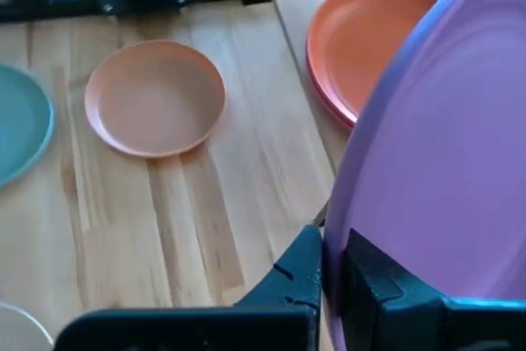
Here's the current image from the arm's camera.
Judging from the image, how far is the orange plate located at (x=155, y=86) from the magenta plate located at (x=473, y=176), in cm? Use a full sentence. The Euclidean distance from the orange plate located at (x=155, y=86) to the magenta plate located at (x=473, y=176) measures 45.6 cm.
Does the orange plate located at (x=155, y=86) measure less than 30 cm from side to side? Yes
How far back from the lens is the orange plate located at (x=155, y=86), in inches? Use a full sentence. Along the camera's viewing axis, the orange plate located at (x=155, y=86) is 18.9 in out.
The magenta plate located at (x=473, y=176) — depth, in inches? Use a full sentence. The range from the camera to the magenta plate located at (x=473, y=176) is 6.3 in.
